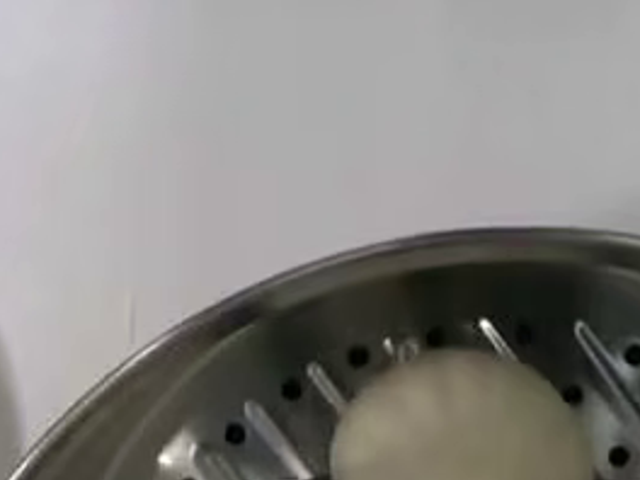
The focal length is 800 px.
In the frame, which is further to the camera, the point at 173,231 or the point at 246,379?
the point at 173,231

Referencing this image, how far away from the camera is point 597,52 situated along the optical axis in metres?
0.384

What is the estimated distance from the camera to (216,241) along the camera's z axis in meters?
0.403

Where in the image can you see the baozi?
[452,440]

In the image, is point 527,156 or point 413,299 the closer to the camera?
point 413,299

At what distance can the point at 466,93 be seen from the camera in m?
0.391

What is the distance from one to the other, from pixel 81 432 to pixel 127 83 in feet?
0.854

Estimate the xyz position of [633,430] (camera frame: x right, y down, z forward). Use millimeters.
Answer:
(98, 59, 234)

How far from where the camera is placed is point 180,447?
24.8cm

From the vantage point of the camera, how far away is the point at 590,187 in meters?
0.379

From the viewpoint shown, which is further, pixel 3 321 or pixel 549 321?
pixel 3 321

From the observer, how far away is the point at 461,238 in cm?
17.4

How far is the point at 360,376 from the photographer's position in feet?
0.799

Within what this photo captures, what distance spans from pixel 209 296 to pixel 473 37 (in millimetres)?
182

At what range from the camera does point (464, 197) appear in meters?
0.388

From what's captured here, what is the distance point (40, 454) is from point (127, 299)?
233mm

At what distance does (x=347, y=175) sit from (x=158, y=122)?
96 millimetres

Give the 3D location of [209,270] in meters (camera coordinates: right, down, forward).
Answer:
(-0.053, 0.016, 0.403)
